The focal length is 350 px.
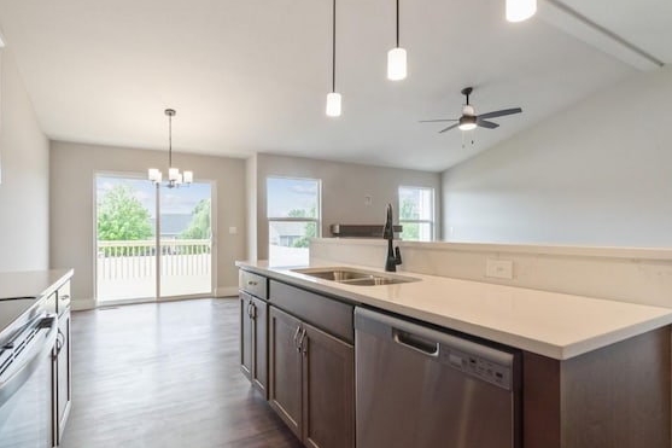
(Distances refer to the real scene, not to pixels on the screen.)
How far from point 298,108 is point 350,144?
159cm

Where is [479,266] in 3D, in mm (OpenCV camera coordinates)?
(687, 204, 1703)

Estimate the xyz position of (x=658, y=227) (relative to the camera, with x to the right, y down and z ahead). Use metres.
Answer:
(4.61, 0.06, 5.17)

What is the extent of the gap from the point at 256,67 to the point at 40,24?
1848 millimetres

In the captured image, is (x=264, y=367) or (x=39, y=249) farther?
(x=39, y=249)

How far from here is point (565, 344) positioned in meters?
0.76

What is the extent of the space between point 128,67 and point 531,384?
4203 mm

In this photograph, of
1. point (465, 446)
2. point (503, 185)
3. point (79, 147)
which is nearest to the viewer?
point (465, 446)

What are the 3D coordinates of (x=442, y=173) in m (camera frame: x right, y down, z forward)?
(2.48, -1.18, 8.38)

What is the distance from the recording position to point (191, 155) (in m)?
5.87

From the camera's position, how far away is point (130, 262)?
5.52m

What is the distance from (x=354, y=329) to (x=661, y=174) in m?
5.99

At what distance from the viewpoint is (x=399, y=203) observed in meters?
7.80

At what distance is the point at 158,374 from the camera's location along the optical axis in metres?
2.78

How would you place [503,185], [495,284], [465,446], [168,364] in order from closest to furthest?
[465,446] → [495,284] → [168,364] → [503,185]

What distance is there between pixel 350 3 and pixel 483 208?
5465mm

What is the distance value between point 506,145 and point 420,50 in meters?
3.91

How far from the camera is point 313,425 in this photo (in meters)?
1.66

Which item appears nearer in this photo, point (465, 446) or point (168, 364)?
point (465, 446)

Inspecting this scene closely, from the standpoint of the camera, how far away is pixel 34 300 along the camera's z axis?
1351mm

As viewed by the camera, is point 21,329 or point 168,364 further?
point 168,364

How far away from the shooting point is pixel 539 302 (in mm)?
1221

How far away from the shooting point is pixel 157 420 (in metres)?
2.11
